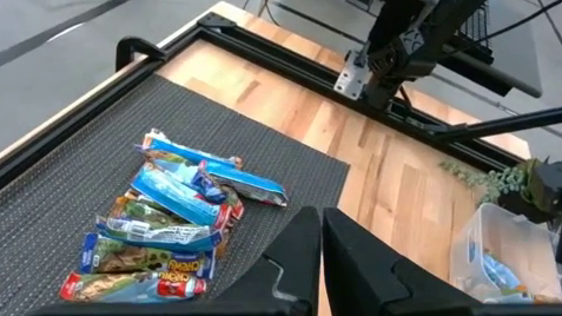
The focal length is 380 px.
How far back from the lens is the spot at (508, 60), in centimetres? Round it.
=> The spot at (508, 60) has a depth from the camera of 95 centimeters.
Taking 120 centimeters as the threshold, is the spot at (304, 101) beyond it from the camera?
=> No
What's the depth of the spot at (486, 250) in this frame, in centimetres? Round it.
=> The depth of the spot at (486, 250) is 53 centimeters.
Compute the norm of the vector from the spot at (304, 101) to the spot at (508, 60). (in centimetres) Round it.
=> The estimated distance from the spot at (508, 60) to the spot at (304, 101) is 60 centimeters.
